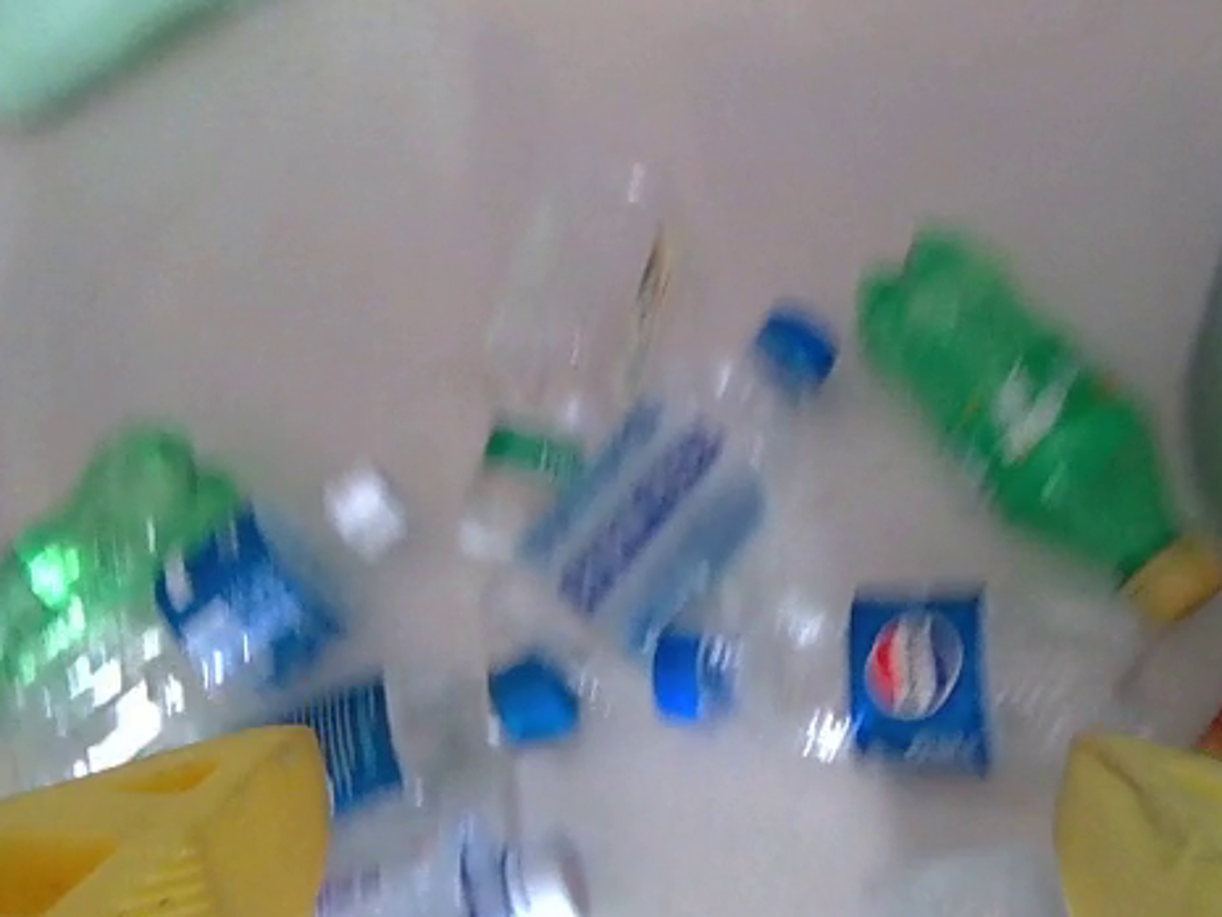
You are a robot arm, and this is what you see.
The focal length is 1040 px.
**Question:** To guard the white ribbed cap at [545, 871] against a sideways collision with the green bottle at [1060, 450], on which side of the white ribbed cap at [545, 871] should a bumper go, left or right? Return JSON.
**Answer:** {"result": "right"}

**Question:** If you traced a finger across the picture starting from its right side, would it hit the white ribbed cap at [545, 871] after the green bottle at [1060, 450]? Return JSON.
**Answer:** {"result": "yes"}

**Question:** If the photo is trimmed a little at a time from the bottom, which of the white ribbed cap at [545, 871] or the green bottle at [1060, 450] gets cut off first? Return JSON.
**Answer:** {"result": "the white ribbed cap"}

